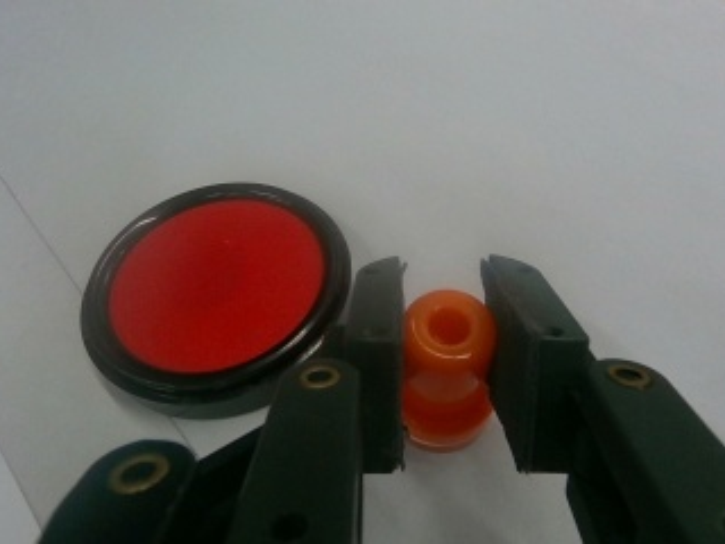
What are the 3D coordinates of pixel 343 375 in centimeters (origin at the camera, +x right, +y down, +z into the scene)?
(-0.3, 1.5, 7.2)

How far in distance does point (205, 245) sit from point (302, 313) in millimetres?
36

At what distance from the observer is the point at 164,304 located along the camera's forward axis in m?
0.125

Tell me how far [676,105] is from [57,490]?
22.9cm

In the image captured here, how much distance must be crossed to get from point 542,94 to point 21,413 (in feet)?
0.644

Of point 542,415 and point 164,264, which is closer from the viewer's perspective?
point 542,415

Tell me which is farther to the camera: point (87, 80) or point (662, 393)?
point (87, 80)

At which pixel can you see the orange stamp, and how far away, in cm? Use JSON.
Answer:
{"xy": [442, 366], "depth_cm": 8.4}

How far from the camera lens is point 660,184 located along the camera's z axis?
0.156m

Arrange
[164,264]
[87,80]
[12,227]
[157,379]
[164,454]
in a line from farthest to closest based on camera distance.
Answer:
[87,80], [12,227], [164,264], [157,379], [164,454]

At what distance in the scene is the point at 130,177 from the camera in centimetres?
17.4

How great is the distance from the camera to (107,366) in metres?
0.117

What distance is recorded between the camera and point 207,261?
133mm

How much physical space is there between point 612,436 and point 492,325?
32 millimetres

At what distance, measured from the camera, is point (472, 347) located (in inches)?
3.35

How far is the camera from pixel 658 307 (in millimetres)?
129

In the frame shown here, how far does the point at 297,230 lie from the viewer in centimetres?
13.7

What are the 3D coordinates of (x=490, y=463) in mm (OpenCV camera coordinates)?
(27, 41, 103)
